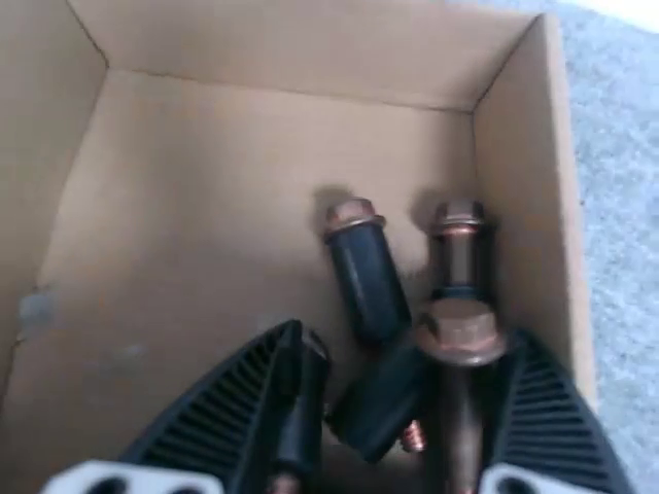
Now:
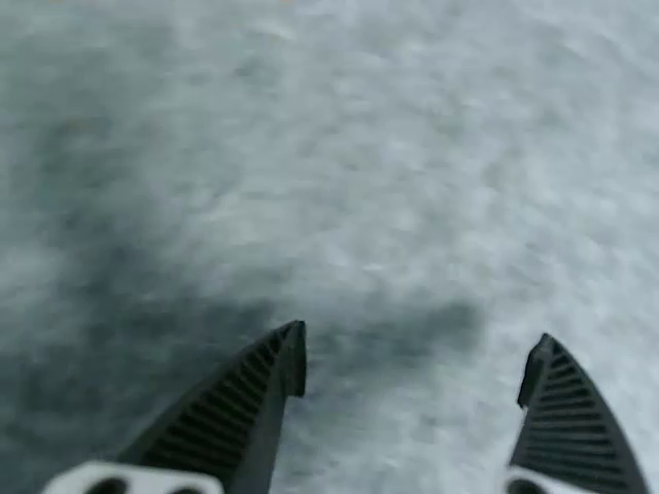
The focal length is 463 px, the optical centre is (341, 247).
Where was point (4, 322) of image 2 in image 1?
out of view
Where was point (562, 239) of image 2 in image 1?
out of view
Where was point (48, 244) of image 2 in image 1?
out of view
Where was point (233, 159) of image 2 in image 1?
out of view
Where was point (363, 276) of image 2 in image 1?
out of view
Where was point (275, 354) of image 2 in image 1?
on the gripper
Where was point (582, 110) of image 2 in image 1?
out of view
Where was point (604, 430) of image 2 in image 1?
on the gripper
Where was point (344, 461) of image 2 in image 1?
out of view
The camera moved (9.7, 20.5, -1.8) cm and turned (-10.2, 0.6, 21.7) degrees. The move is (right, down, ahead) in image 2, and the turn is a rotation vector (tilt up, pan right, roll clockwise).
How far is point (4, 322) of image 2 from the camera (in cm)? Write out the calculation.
In image 1: out of view, so can't triangulate
Depth ≈ 13.4 cm
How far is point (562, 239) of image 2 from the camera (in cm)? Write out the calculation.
In image 1: out of view, so can't triangulate
Depth ≈ 14.0 cm
